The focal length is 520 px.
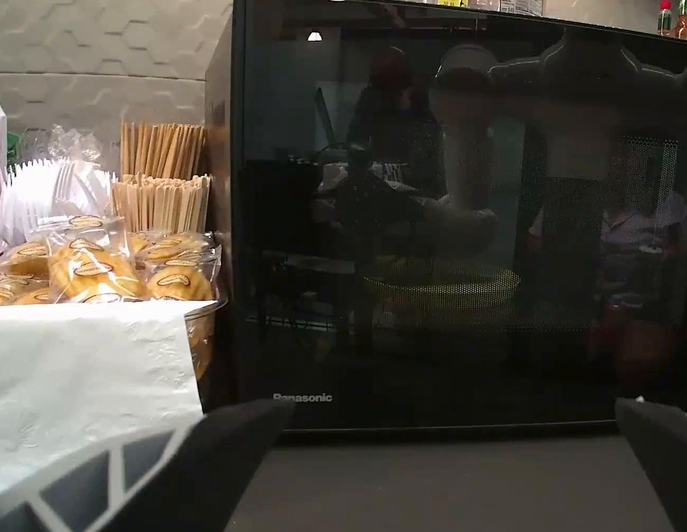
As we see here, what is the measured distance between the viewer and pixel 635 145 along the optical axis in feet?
1.056

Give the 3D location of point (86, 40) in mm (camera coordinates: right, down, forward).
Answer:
(-318, -272, 633)

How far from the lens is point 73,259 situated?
372 mm

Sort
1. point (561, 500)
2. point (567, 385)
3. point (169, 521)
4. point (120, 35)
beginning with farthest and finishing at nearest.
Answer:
point (120, 35), point (567, 385), point (561, 500), point (169, 521)

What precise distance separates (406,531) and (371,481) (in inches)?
2.02

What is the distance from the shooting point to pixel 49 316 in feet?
1.015

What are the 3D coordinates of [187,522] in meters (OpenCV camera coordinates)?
(-0.025, 0.040, 0.082)

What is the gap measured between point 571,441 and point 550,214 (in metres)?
0.178

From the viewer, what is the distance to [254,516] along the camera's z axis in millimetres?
301

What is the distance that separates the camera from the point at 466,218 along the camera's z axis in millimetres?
336

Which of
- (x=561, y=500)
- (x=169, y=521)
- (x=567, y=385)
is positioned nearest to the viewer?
(x=169, y=521)

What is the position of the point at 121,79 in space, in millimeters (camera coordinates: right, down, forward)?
(-279, -230, 655)

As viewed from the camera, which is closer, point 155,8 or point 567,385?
point 567,385

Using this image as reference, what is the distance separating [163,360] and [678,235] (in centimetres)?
36.2

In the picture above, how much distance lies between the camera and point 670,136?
320mm

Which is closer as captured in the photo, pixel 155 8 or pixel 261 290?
pixel 261 290

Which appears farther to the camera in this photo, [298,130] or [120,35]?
[120,35]

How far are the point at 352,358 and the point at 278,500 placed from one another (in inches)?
4.00

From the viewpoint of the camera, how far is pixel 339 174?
332 millimetres

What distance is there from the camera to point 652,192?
0.329 meters

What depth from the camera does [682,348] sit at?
353 mm

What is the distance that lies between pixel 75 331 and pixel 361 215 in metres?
0.183

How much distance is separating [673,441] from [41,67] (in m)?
0.744
